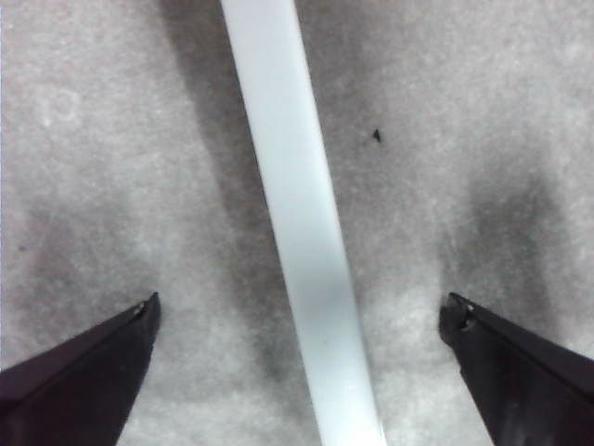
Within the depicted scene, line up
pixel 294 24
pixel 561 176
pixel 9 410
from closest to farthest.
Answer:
pixel 9 410 < pixel 294 24 < pixel 561 176

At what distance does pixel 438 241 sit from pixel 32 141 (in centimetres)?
13.7

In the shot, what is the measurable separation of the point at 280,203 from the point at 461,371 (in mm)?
72

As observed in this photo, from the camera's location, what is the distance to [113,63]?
0.457 feet

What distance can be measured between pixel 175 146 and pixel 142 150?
1.1cm

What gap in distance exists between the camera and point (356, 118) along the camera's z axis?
0.460 feet

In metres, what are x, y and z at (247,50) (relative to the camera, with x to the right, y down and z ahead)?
(-0.015, -0.047, 0.114)

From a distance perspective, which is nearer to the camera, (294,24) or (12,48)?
(294,24)

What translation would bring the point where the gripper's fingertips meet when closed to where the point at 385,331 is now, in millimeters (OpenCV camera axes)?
(26, 5, 14)

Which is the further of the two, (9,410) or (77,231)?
(77,231)

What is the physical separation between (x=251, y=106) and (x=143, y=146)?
4.6cm

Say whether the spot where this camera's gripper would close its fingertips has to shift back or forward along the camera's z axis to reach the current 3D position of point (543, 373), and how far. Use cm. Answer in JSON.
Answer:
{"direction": "back", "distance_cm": 3.5}

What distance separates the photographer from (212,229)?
138mm

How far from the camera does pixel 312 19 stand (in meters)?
0.141

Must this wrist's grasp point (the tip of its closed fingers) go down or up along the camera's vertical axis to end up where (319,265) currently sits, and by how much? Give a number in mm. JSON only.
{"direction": "up", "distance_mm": 18}

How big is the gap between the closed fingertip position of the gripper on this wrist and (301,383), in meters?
0.026

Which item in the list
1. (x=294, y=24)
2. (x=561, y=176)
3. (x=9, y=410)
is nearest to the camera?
(x=9, y=410)

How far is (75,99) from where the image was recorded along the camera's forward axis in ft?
0.456

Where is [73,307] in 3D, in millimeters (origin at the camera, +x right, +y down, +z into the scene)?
(-74, 27, 137)

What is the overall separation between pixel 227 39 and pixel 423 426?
0.141 metres

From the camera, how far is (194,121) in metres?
0.139

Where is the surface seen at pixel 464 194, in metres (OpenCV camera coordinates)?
(0.053, -0.010, 0.139)

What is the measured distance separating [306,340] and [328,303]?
0.012 meters

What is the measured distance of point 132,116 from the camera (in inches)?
5.47

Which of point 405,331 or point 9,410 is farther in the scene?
point 405,331

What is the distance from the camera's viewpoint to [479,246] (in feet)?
0.453

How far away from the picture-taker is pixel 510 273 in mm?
138
